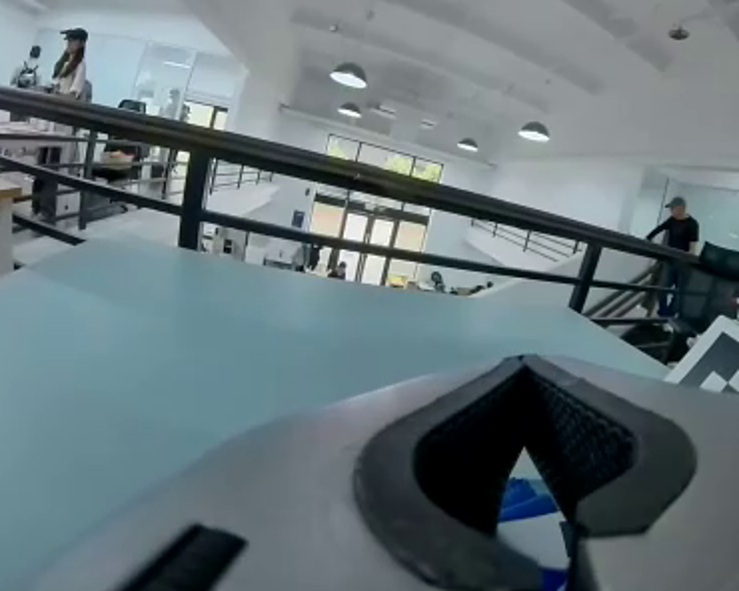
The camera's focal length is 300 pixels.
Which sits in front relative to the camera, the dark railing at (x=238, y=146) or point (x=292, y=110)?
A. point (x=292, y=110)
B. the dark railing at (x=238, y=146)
B
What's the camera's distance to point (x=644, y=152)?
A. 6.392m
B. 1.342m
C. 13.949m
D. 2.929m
D
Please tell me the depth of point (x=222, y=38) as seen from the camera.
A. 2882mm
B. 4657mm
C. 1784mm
A
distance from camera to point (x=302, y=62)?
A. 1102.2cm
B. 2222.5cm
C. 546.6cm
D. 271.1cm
C
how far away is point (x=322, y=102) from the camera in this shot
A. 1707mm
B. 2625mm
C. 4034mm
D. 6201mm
D
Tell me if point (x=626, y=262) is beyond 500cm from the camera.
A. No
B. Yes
A
